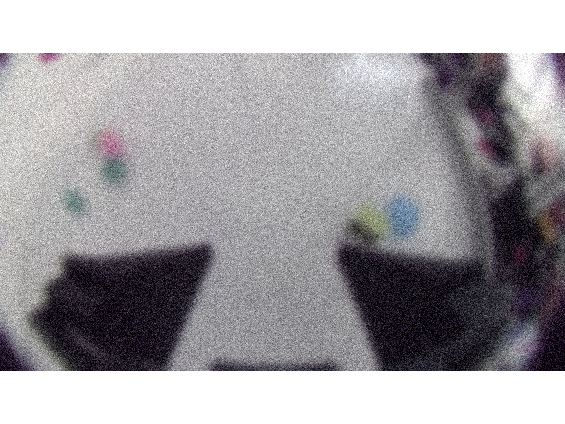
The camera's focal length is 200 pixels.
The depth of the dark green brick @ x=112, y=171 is 209 mm.
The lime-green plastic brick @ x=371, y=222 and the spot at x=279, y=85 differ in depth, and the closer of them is the lime-green plastic brick @ x=371, y=222.
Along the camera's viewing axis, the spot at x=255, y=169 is 221 mm out.
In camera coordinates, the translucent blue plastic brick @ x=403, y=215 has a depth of 167 mm.
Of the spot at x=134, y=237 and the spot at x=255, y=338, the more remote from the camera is the spot at x=134, y=237.
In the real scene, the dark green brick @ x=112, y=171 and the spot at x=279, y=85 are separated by 290 mm, point to point.
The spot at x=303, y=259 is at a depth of 175 mm.
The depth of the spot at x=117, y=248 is 184 mm.
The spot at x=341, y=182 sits 208 mm from the camera.
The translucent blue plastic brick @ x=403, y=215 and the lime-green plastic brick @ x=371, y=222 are 48 mm apart.
